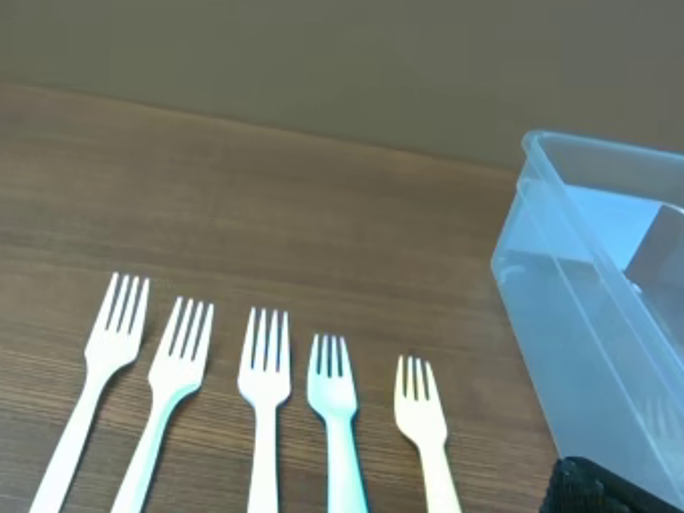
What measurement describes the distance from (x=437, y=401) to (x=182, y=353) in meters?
0.139

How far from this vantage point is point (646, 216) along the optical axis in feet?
1.595

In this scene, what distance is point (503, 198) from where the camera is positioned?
597 millimetres

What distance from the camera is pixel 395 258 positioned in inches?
18.68

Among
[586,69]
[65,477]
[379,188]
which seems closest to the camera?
[65,477]

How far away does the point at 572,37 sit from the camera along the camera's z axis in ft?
1.917

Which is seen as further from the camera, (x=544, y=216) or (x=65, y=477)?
(x=544, y=216)

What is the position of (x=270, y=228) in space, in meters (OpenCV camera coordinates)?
(-0.053, -0.020, 0.470)

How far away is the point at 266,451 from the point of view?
304mm

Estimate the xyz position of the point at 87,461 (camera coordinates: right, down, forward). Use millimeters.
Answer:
(-113, 91, 275)

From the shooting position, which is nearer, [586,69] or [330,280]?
[330,280]

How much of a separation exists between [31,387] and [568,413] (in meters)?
0.270

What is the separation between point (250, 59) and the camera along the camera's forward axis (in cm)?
58.4

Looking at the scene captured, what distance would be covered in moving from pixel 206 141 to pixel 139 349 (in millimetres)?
270

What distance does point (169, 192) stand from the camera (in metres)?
0.481

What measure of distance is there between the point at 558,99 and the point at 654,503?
0.579m

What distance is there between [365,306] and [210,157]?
20.6 cm

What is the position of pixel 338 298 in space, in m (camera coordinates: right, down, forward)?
(-0.004, 0.027, 0.420)

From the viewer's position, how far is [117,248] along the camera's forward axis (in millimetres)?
407

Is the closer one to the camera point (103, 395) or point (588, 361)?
point (103, 395)

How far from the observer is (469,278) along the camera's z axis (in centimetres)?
47.7

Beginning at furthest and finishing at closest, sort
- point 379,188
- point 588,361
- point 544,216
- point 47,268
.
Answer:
point 379,188
point 544,216
point 47,268
point 588,361

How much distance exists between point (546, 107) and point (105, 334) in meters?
0.453
